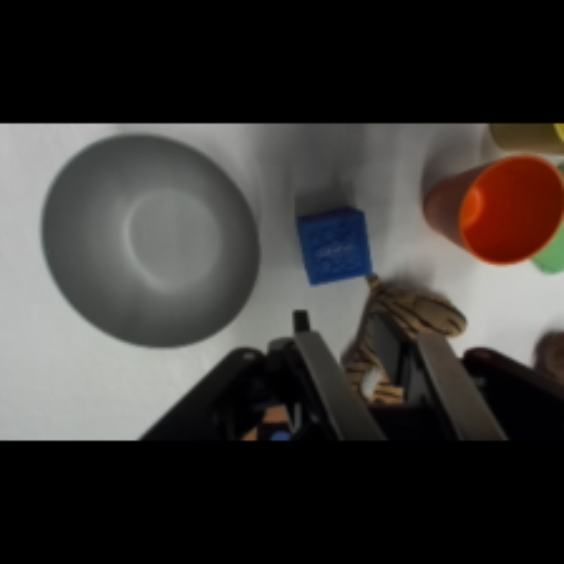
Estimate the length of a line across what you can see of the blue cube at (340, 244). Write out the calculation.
Actual size ≈ 5.9 cm
Endpoints: (302, 252), (369, 239)
Size in the image = √((369 - 302)² + (252 - 239)²) = 68 px
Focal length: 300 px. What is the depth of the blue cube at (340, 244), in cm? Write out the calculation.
Depth = focal length · actual size / size in the image = 300 · 5.9 / 68 = 26.0 cm
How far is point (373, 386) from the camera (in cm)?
30.0
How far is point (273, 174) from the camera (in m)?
0.295
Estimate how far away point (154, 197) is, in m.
0.298
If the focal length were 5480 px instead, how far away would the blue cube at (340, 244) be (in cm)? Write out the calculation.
Depth = focal length · actual size / size in the image = 5480 · 5.9 / 68 = 475.5 cm
